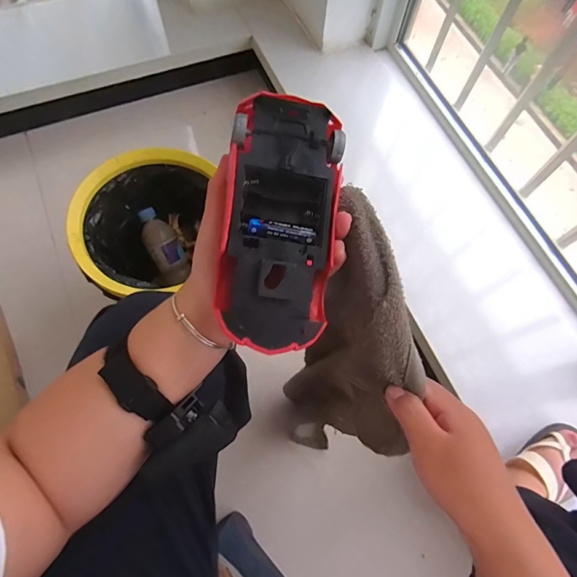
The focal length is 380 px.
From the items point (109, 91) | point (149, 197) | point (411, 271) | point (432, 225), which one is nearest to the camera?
point (149, 197)

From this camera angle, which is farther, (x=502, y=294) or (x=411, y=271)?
(x=411, y=271)

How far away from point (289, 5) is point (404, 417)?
108.5 cm

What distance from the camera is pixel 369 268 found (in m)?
0.27

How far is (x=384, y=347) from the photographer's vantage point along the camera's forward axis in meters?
0.27

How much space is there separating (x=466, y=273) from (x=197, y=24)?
1007 millimetres

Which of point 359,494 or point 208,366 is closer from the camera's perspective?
point 208,366

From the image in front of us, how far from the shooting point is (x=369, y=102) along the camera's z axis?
1106 mm

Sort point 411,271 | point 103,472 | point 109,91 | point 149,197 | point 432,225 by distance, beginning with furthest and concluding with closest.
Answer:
point 411,271
point 432,225
point 109,91
point 149,197
point 103,472

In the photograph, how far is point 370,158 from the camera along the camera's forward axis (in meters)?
1.26

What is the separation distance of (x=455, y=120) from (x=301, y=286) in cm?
86.1

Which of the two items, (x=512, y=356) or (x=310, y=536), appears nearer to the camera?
(x=310, y=536)

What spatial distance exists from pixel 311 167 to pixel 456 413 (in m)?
0.19

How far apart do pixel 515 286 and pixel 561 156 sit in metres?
0.35

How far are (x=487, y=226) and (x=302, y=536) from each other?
0.86m

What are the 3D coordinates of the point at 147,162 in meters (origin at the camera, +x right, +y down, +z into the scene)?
(-0.239, -0.213, 0.651)

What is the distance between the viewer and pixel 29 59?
108.8cm

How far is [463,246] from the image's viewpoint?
1.13 metres

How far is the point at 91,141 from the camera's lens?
38.39 inches

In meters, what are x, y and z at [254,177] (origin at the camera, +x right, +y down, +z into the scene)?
(-0.024, -0.077, 0.268)

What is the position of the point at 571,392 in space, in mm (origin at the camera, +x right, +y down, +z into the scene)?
(598, 221, 814)

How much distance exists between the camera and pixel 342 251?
26.8 centimetres

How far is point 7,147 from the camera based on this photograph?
0.94 m
